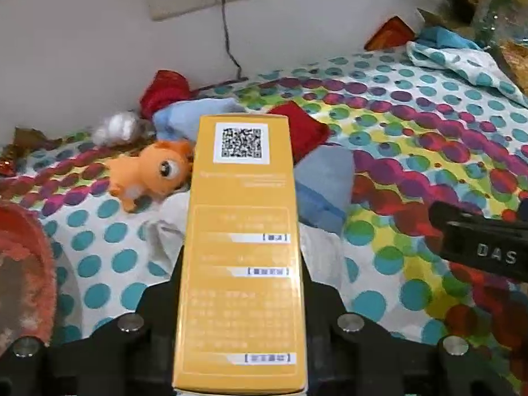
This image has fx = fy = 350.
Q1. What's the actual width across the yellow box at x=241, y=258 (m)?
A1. Just about 0.029 meters.

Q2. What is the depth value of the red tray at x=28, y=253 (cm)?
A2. Estimated at 29.0 centimeters.

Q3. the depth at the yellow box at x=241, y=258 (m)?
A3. Roughly 0.083 meters.

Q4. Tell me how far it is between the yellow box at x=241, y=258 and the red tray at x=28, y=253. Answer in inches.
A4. 11.8 inches

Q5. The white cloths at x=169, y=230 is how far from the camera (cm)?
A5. Depth: 22.5 centimeters.

